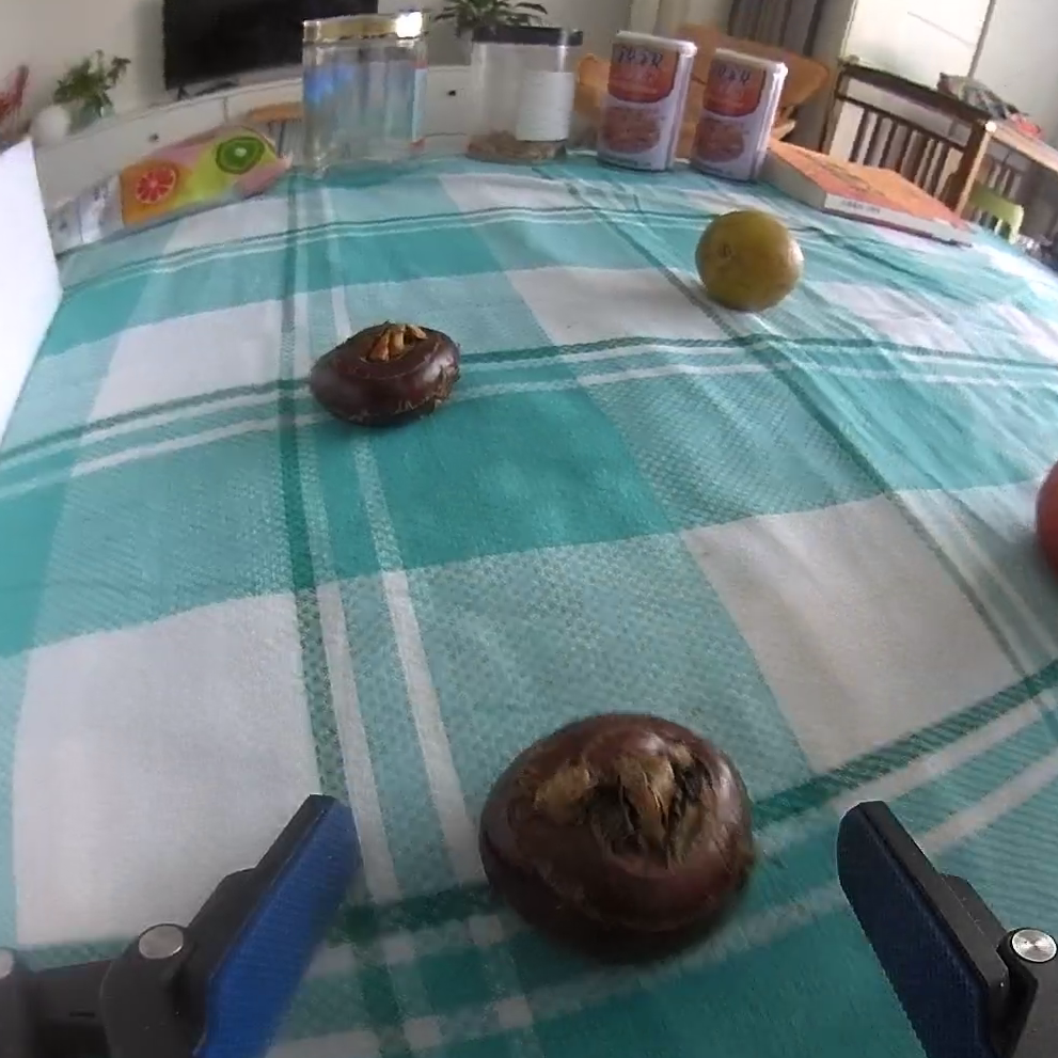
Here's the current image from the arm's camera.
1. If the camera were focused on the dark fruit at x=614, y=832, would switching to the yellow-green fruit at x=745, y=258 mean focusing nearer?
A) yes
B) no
B)
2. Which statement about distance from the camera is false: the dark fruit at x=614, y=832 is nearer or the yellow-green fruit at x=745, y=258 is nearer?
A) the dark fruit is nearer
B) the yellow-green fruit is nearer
B)
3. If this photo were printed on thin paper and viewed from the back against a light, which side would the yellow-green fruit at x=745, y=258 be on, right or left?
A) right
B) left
B)
